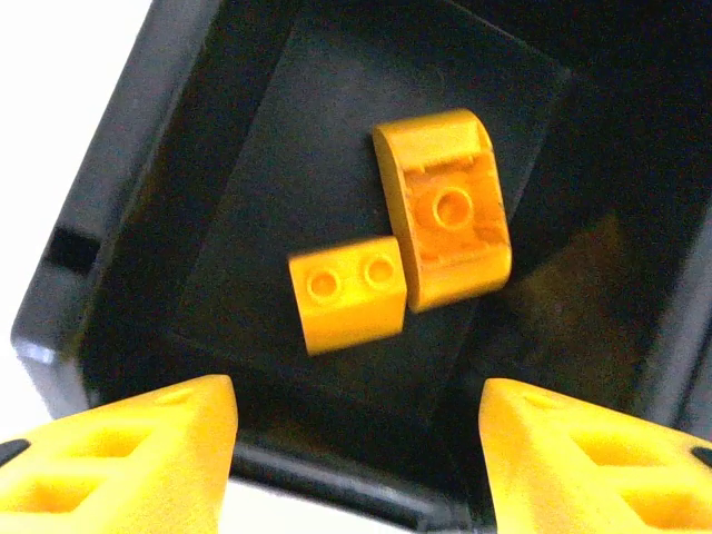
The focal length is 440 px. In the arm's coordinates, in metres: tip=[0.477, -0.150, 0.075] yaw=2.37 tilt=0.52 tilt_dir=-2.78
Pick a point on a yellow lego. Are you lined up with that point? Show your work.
Yellow lego: pixel (436, 158)
Going straight down, the gripper lands at: (330, 356)
Error right in the picture ≈ 0.031 m
Error up in the picture ≈ 0.060 m
Picture right, in the arm's axes = (cos(yaw), sin(yaw)) = (cos(2.37), sin(2.37)) = (-0.717, 0.697)
Picture up, in the arm's axes = (-sin(yaw), cos(yaw)) = (-0.697, -0.717)
Move = error right × picture right + error up × picture up = 0.031 × (-0.717, 0.697) + 0.060 × (-0.697, -0.717) = (-0.064, -0.021) m
New position = tip + move = (0.477, -0.150) + (-0.064, -0.021) = (0.413, -0.171) m
Distance to move = √((-0.064)² + (-0.021)²) = 0.067 m
Lined up (within 0.02 m)? 0.067 ≥ 0.02, so no
